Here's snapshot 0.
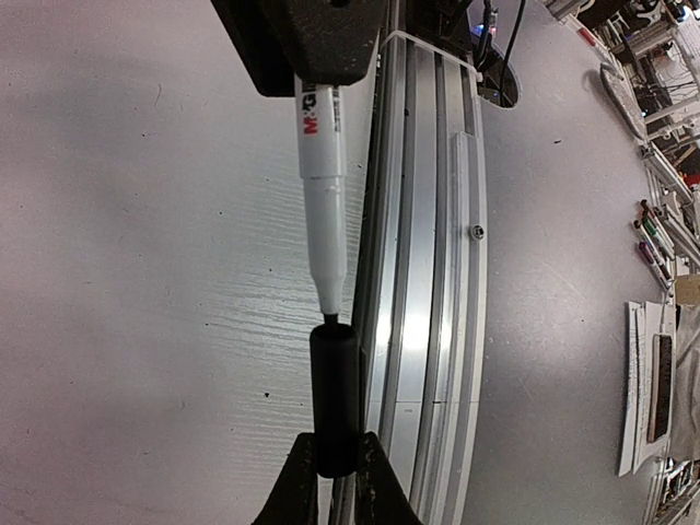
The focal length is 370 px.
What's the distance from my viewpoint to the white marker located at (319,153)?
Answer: 7.1 cm
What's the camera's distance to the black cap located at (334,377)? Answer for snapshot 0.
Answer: 7.9 cm
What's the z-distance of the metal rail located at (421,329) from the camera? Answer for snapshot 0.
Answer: 23.1 cm
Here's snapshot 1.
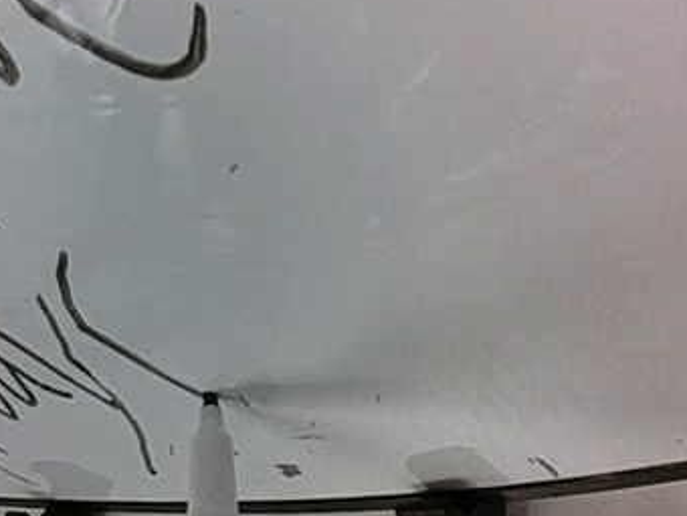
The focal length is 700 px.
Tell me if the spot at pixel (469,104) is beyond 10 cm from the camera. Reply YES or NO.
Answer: NO
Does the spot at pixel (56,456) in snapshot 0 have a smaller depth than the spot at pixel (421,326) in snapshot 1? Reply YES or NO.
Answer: NO
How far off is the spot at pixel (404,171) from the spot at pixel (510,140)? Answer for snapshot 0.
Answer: 13.5 cm
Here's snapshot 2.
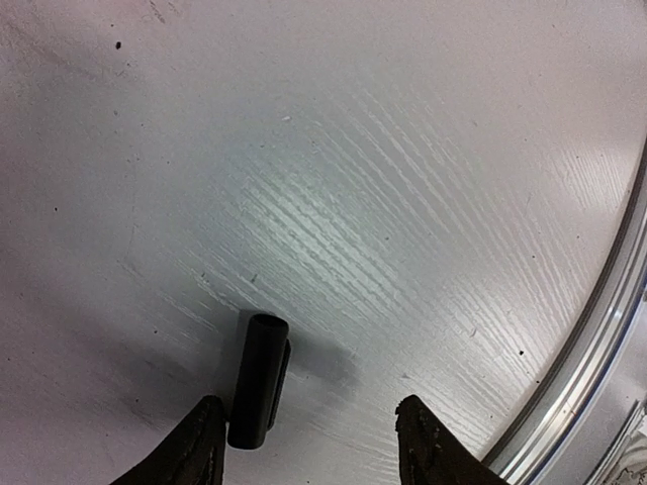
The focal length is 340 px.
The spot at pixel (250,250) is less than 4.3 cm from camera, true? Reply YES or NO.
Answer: NO
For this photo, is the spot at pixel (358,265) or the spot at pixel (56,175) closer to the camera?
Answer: the spot at pixel (56,175)
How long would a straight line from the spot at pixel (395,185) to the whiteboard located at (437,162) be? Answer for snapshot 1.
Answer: 0.7 cm
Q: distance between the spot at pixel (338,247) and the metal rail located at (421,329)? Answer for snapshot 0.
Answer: 17.0 cm
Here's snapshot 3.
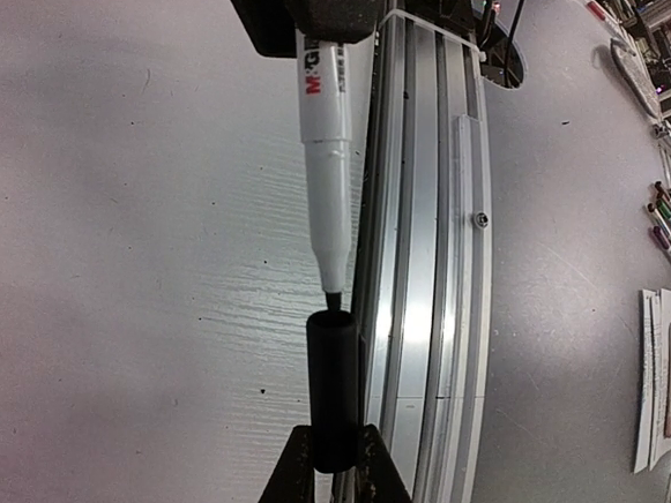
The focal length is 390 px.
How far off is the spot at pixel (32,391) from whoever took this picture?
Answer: 15.3 cm
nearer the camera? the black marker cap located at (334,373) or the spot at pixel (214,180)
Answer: the black marker cap located at (334,373)
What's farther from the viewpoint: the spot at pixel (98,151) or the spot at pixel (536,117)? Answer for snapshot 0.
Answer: the spot at pixel (536,117)
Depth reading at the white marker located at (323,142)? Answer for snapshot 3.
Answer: 6.9 cm
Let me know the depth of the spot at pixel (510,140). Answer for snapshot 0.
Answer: 31.0 cm
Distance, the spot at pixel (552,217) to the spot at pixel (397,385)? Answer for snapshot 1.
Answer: 4.7 cm
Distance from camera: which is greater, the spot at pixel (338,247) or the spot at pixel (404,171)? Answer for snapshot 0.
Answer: the spot at pixel (404,171)
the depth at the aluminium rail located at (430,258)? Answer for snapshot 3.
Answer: 24.5 cm
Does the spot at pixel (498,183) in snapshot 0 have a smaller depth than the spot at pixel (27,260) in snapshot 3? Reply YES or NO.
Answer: NO
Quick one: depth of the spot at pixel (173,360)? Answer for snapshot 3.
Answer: 18.7 cm
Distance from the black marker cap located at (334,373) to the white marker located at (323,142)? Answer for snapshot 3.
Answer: 4.7 cm
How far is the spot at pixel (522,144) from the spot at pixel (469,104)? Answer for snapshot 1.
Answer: 0.8 cm
